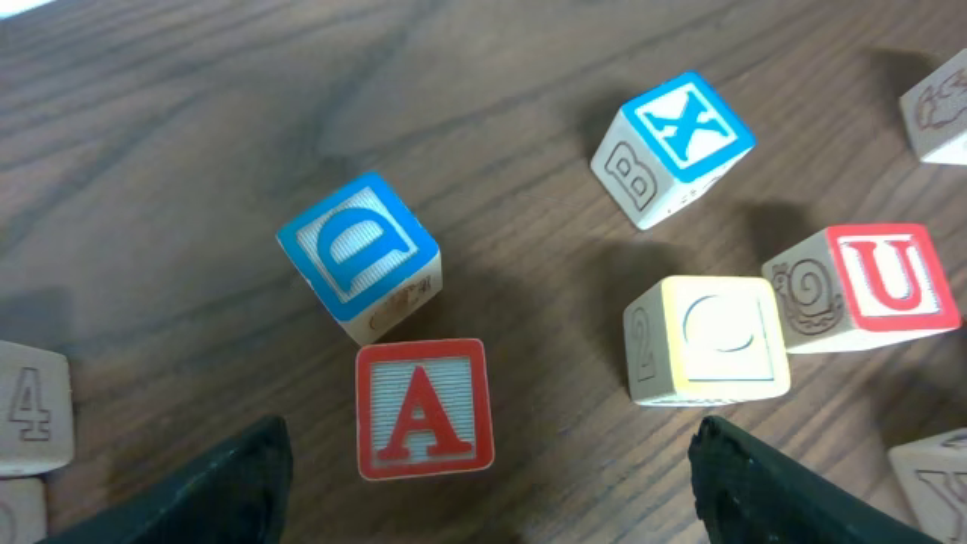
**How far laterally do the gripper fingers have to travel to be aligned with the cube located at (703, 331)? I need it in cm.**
5.3 to the right

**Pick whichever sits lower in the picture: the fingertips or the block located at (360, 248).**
the fingertips

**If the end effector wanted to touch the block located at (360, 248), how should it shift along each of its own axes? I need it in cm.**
3.0 to the left; 2.5 up; 3.8 forward

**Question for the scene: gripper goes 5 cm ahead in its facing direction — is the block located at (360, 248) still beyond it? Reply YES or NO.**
NO

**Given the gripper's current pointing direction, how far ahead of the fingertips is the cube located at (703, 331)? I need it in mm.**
30

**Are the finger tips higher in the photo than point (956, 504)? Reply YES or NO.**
YES

